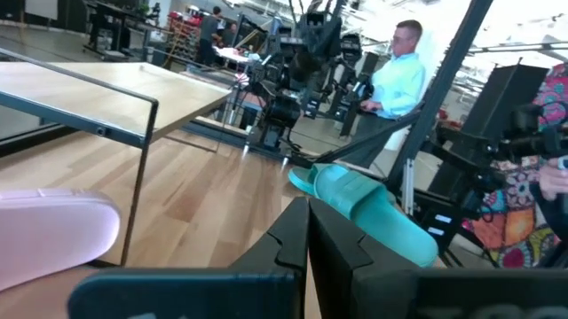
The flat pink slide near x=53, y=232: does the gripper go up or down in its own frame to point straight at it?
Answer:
Shift down.
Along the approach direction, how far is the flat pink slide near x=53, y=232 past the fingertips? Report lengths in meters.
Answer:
The flat pink slide near x=53, y=232 is 0.09 meters ahead.
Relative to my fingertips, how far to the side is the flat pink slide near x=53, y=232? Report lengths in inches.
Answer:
From here, 8 inches to the left.
